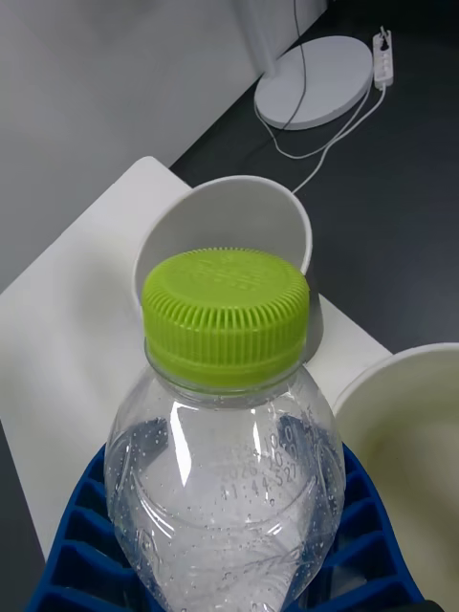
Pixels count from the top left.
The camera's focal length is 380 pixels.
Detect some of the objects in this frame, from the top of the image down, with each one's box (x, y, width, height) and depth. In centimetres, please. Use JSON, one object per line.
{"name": "white lamp", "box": [246, 0, 127, 130], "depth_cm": 174.2}
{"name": "white power strip", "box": [373, 27, 21, 63], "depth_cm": 164.9}
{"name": "white bowl", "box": [132, 176, 181, 134], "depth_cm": 47.4}

